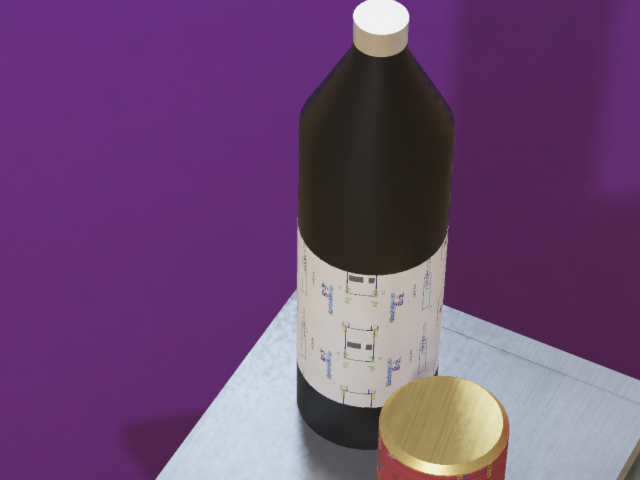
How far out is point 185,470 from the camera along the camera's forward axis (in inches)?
59.56

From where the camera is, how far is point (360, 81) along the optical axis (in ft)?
4.421

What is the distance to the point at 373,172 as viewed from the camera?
1.360m

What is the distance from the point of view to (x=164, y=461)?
2294 mm

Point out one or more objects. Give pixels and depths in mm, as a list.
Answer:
- bottle (370, 229): 1389 mm

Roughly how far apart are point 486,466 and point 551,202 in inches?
31.92

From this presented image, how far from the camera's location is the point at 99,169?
2.014 m

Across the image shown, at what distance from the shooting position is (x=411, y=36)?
199.3cm

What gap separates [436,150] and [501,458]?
0.178 metres

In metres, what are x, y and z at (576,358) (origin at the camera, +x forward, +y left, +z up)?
(1.581, -0.164, -0.076)

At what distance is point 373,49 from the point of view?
1334mm

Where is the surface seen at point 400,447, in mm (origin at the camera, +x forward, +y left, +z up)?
(1385, -45, -116)

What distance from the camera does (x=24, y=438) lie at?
7.299ft

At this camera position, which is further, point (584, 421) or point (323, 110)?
point (584, 421)

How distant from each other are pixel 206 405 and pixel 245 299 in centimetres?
13.7

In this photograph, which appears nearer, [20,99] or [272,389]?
[272,389]

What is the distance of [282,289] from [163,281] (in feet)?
0.362

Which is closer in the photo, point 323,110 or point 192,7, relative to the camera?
point 323,110
